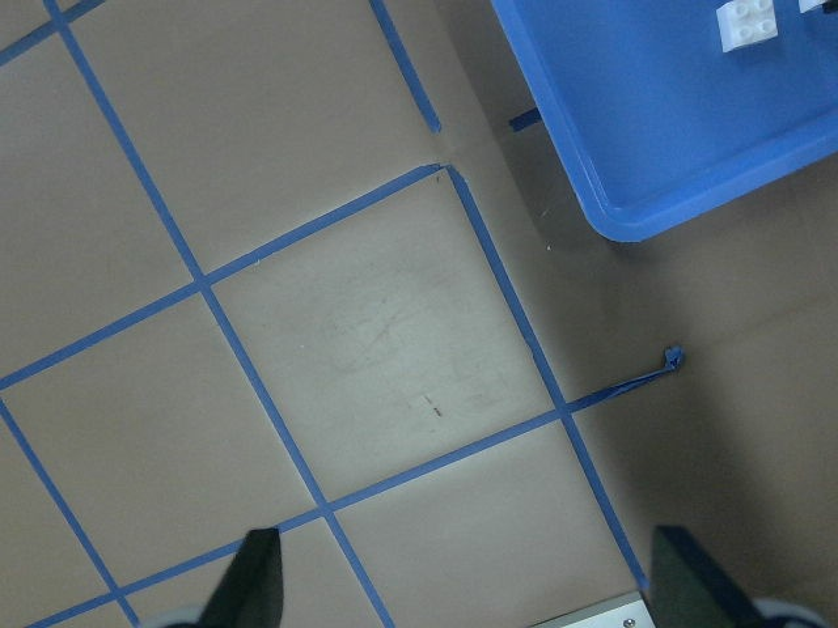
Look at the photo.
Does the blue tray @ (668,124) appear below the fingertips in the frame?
No.
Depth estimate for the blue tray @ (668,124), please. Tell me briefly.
Approximately 479 mm.
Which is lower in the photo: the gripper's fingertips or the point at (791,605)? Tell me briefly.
In the photo, the point at (791,605) appears lower than the gripper's fingertips.
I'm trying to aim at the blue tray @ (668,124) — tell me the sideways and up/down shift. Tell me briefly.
182 mm right and 175 mm up, then it's aligned.
